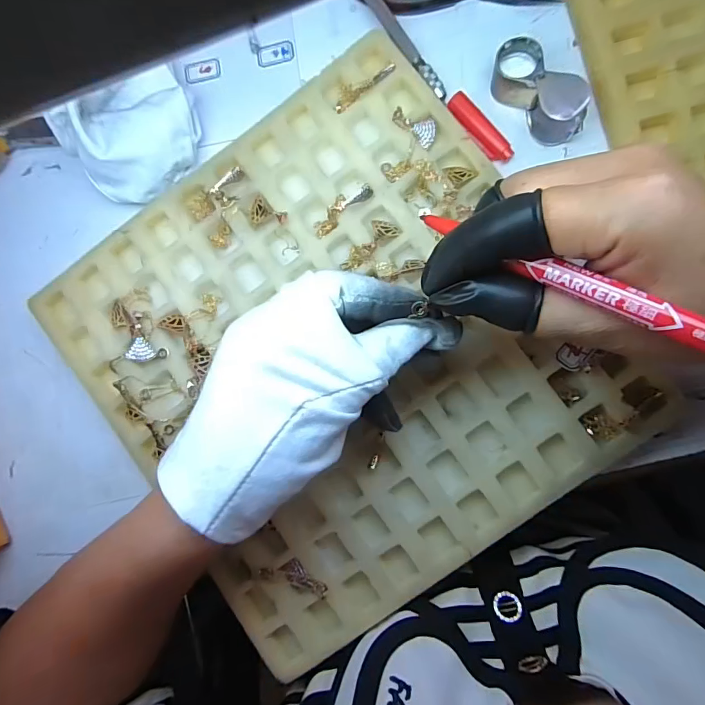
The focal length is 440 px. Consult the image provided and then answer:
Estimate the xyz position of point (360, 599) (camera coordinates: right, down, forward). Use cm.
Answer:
(0.4, 13.3, 23.4)

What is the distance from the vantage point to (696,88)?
8.61 inches

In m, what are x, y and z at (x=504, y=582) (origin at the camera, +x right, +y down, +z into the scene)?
(0.085, 0.129, 0.244)

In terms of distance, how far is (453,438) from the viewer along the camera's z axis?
0.229 meters

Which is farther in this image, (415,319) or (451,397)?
(451,397)

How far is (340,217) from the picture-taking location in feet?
0.789

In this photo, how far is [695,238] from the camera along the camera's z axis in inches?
4.84

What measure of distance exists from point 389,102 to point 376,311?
0.145m

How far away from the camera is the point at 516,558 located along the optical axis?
250 millimetres

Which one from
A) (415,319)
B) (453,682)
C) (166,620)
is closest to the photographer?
(415,319)

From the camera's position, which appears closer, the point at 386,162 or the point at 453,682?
the point at 453,682

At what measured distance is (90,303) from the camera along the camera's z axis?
0.829 feet

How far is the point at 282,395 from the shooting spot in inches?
6.17

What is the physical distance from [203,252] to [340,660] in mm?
234

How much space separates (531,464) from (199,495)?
0.163m

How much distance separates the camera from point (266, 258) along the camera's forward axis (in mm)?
244

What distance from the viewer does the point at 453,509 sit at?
0.230 meters

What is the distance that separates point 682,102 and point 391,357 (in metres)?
0.204

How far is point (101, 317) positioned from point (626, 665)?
12.30 inches

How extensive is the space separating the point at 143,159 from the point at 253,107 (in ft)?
0.246

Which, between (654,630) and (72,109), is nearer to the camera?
(654,630)

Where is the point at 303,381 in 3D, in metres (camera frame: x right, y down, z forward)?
(-0.018, 0.011, 0.160)

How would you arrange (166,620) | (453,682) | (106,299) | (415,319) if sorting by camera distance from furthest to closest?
(106,299)
(166,620)
(453,682)
(415,319)
